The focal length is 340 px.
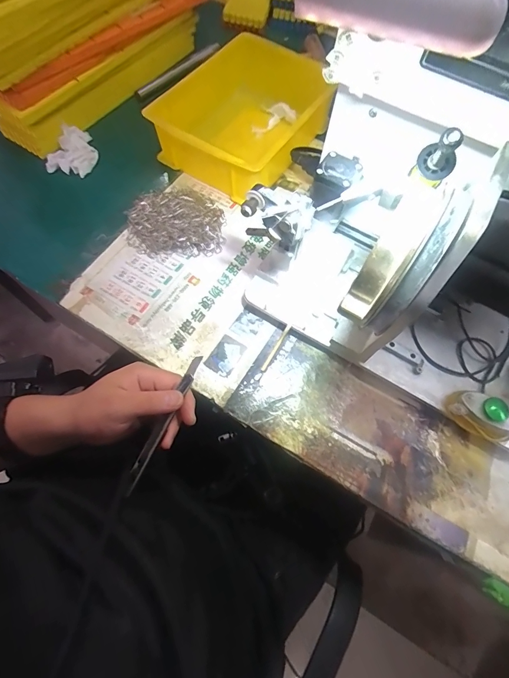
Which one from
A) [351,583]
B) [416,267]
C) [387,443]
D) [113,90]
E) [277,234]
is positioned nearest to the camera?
[416,267]

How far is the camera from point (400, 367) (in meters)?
0.370

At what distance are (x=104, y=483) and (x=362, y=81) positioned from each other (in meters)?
0.414

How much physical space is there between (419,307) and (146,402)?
24.6cm

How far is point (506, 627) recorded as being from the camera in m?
0.880

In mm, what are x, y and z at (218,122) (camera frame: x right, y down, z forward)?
(-54, -332, 525)

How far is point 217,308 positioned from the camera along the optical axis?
413 mm

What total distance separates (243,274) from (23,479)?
314mm

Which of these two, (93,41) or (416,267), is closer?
(416,267)

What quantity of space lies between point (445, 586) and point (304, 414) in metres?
0.958

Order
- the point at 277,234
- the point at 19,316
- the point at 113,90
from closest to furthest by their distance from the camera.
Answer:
the point at 277,234 → the point at 113,90 → the point at 19,316

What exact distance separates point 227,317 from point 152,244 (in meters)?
0.138

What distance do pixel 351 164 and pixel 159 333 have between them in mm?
280

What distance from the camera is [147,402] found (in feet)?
1.056

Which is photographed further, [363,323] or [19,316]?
[19,316]

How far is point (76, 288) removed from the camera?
1.352 feet

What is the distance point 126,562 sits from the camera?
278 millimetres

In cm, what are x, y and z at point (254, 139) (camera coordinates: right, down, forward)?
(0.0, -30.3, 52.1)

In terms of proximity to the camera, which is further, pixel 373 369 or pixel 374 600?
pixel 374 600

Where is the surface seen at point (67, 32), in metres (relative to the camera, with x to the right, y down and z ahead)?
(-0.236, -0.388, 0.435)

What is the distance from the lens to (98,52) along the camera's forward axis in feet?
1.568

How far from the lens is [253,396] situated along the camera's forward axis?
0.369 m

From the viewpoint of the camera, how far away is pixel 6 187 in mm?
475
